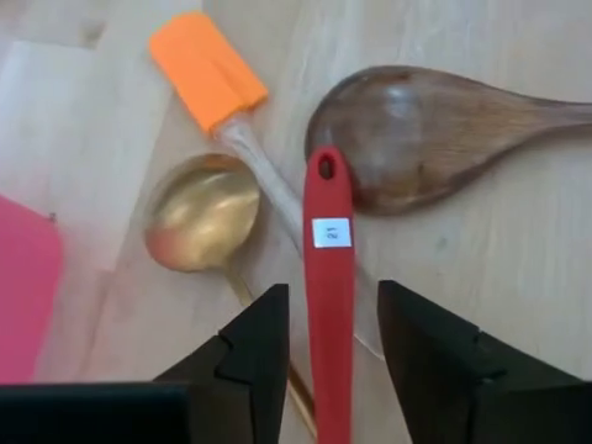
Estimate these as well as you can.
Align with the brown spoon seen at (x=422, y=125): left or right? Right, judging by the image.
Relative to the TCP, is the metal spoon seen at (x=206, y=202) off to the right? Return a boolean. false
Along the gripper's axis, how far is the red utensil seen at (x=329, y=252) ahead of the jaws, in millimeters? 27 mm.
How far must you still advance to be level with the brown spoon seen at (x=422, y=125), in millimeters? Around 56 mm to go.
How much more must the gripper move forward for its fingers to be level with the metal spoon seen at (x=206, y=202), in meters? 0.059 m ahead.
